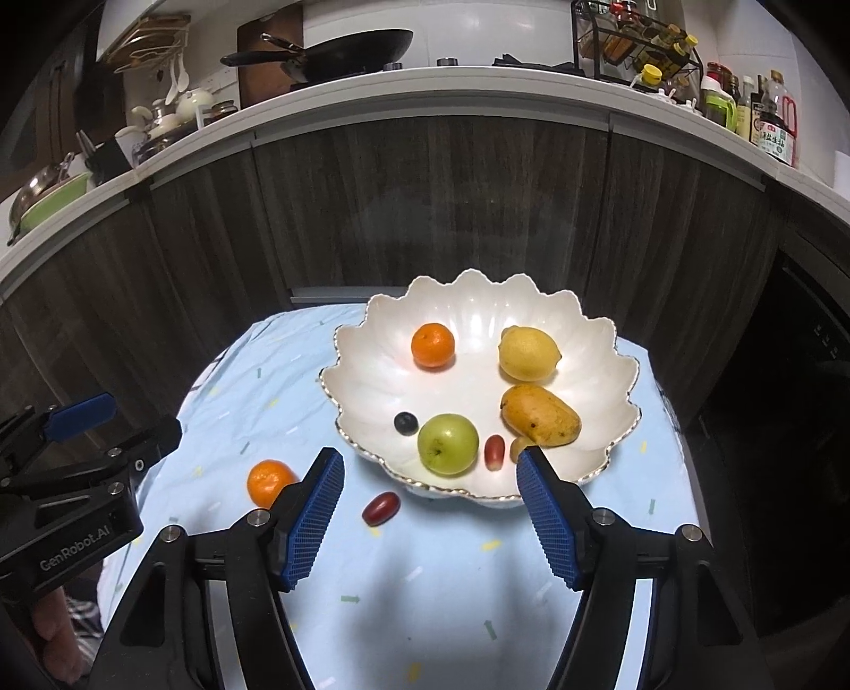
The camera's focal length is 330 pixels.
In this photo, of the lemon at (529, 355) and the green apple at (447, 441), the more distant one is the lemon.
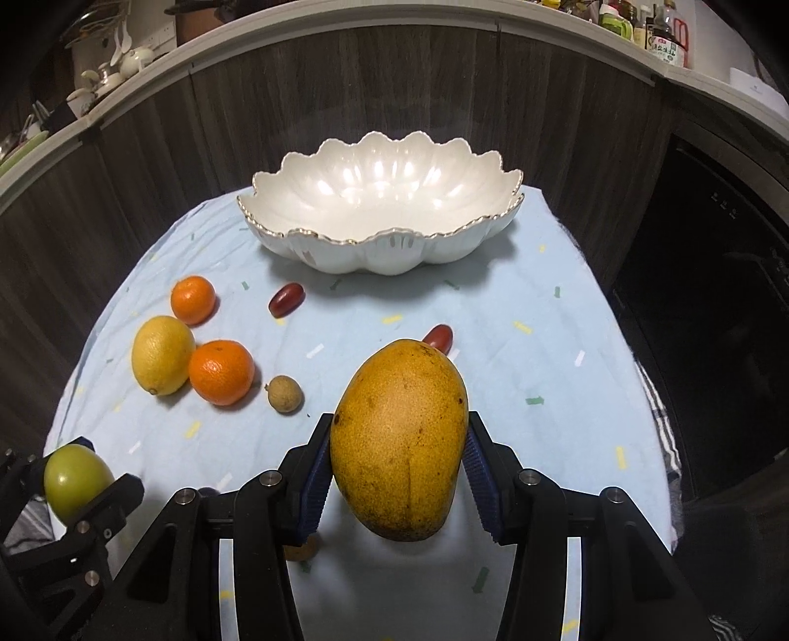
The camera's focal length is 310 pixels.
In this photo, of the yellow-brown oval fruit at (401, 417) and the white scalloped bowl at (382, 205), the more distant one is the white scalloped bowl.
